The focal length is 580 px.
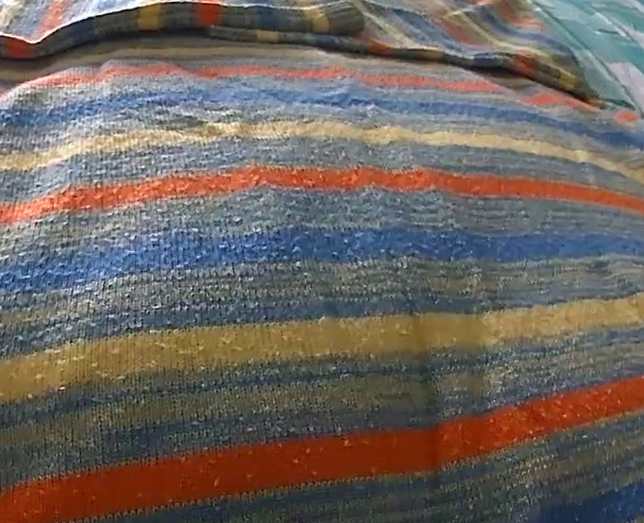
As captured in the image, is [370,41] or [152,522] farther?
[370,41]

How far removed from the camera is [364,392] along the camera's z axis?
0.397 ft

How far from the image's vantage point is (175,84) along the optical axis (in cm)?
20.0

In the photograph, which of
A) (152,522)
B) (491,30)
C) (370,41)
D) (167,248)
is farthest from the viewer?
(491,30)

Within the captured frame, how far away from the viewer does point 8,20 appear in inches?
9.76

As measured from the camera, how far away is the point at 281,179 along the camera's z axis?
0.536 feet

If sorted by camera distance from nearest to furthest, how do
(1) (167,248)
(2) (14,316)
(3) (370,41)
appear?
1. (2) (14,316)
2. (1) (167,248)
3. (3) (370,41)

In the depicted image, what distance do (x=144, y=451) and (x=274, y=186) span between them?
0.084 m

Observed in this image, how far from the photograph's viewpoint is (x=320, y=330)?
12.8 centimetres

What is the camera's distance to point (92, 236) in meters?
0.134

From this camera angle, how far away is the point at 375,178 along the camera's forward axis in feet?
0.570

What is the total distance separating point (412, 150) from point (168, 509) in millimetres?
139

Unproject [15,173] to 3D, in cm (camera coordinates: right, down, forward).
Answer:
(-8.6, -2.9, 15.2)

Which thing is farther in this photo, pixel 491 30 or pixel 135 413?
pixel 491 30

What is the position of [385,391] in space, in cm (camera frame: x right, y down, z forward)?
(1.4, 2.7, 12.3)

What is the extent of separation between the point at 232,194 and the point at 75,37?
0.446 feet

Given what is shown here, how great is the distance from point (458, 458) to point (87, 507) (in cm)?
7.7

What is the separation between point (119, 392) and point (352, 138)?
0.117 m

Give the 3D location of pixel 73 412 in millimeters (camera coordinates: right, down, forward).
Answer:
(-47, 28, 102)

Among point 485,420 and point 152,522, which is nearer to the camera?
point 152,522

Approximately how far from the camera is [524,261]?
0.535ft

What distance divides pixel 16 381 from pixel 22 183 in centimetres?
7.0

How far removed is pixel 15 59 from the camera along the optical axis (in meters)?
0.216
